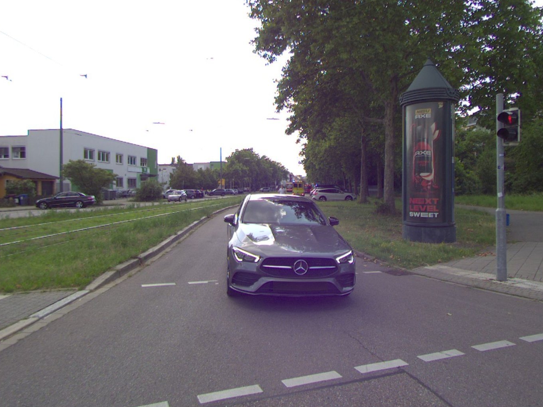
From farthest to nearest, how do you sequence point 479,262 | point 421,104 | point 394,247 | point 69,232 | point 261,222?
point 69,232 > point 421,104 > point 394,247 > point 479,262 > point 261,222

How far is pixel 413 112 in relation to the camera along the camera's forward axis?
1175 centimetres

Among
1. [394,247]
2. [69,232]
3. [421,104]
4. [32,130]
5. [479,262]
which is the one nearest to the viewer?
[479,262]

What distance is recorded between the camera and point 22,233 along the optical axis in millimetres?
13450

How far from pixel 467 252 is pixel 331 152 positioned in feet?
102

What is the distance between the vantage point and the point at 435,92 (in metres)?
11.2

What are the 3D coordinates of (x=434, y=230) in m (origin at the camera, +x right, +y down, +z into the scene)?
(4.69, 0.74, 11.55)

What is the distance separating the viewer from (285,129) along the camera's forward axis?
27.0 meters

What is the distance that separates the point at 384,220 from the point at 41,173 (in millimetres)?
46996

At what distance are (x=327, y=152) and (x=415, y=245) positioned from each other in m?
31.0

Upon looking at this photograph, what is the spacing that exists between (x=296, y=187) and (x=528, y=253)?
6428 centimetres

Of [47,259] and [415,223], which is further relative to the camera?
[415,223]

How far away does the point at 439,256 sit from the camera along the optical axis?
355 inches

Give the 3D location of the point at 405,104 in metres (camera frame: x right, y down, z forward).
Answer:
(4.07, -2.91, 11.97)

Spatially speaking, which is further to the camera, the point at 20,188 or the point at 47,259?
the point at 20,188

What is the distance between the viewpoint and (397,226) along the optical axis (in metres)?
15.2

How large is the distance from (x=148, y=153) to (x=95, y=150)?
19017 mm

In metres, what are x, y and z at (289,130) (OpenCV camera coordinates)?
(1.24, -4.87, 27.17)

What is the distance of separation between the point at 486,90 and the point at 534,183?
73.7ft

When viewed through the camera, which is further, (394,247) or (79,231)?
(79,231)

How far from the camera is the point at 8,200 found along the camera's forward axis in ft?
115

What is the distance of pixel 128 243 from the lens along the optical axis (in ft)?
32.0

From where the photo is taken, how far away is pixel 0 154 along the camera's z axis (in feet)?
173
